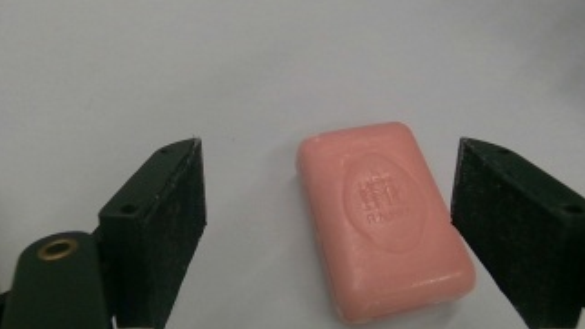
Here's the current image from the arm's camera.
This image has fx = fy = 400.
[request] Say the depth of the pink soap bar at x=398, y=264. Answer in cm.
[reply] 14.2cm
[request] How wide is the pink soap bar at x=398, y=264 where the fingers would close on it (cm)?
[reply] 5.2cm
[request] What is the true length of the pink soap bar at x=398, y=264, not its size in pixels (cm)?
[reply] 7.3cm
